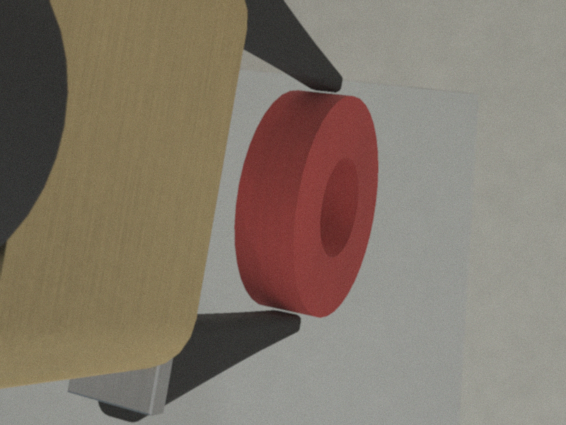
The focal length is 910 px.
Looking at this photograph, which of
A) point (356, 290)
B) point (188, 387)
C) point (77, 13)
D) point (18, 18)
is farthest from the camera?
point (356, 290)

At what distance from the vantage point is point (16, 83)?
121mm

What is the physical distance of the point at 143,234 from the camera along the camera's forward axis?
0.171m

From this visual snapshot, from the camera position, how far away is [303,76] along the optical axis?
0.879 ft

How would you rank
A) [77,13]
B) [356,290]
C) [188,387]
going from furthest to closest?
[356,290], [188,387], [77,13]

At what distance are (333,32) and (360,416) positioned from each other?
980 millimetres

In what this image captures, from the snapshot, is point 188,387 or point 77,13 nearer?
point 77,13

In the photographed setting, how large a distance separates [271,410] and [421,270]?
0.137 m

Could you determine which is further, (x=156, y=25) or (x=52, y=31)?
(x=156, y=25)

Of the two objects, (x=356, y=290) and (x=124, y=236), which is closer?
(x=124, y=236)

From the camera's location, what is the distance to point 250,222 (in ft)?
0.866

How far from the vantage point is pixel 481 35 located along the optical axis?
1.475 meters

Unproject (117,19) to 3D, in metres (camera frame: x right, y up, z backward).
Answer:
(-0.028, 0.032, -0.153)

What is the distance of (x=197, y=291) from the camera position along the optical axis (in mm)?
193

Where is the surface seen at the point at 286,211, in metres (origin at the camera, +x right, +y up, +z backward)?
(0.001, 0.000, -0.259)

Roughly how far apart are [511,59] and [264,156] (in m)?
1.277

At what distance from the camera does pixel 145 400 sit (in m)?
0.198

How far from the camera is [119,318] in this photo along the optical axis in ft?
0.551

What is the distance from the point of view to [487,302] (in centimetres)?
136.2

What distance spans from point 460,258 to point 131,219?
1.567ft

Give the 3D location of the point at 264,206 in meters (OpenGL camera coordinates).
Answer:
(-0.005, 0.002, -0.261)

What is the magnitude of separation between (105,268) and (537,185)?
4.327ft
